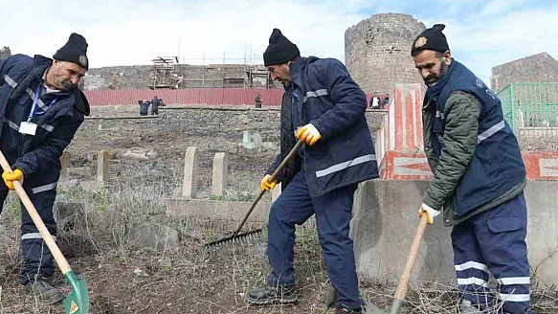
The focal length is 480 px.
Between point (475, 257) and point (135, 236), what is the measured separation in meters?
2.73

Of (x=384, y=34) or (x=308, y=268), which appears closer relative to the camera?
(x=308, y=268)

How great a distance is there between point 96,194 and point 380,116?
16372mm

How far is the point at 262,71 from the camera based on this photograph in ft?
101

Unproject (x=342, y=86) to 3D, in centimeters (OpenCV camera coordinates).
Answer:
(37, -41, 281)

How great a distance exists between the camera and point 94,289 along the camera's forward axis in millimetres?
3251

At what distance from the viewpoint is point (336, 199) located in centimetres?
279

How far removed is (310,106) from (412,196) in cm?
105

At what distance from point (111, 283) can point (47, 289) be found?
1.42 ft

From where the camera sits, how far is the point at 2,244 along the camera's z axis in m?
3.73

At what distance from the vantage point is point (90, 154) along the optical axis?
1599cm

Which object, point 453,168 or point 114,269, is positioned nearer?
point 453,168

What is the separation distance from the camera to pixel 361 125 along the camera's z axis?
2.88 meters

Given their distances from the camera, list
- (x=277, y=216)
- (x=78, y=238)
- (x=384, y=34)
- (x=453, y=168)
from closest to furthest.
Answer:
(x=453, y=168), (x=277, y=216), (x=78, y=238), (x=384, y=34)

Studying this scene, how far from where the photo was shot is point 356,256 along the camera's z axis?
11.3ft

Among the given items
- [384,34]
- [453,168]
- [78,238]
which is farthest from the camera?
[384,34]

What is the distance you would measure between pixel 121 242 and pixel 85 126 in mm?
18437

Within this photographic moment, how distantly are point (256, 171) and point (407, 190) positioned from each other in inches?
385

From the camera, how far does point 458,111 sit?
2.47m

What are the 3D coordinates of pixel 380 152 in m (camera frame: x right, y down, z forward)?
(1.20, -0.05, 5.61)

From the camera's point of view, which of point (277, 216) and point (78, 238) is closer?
point (277, 216)

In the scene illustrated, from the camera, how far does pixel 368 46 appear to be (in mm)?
28522

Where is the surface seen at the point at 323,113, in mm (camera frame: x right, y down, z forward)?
(269, -265, 2912)
